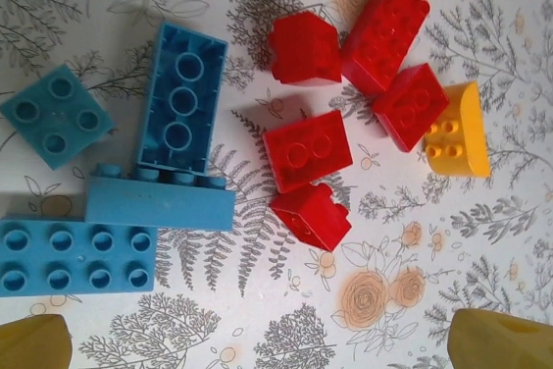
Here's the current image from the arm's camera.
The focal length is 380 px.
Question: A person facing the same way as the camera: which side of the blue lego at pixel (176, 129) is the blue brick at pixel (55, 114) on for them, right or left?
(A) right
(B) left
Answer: B

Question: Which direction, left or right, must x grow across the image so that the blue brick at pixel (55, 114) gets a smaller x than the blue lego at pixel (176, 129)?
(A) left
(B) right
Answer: B

